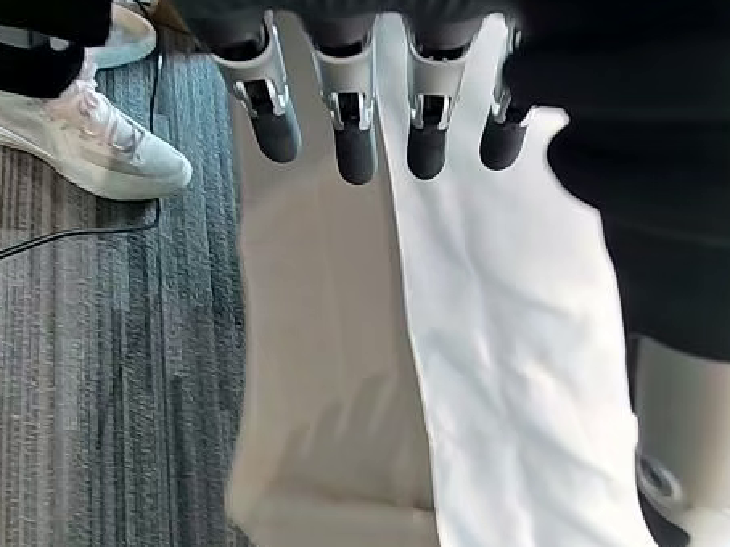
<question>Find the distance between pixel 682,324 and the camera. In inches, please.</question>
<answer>2.3</answer>
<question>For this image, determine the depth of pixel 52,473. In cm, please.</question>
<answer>58.7</answer>
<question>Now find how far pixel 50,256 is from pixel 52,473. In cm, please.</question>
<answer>24.8</answer>
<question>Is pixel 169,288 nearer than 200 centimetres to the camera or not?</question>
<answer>yes</answer>
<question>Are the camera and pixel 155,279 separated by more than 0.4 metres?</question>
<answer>yes</answer>
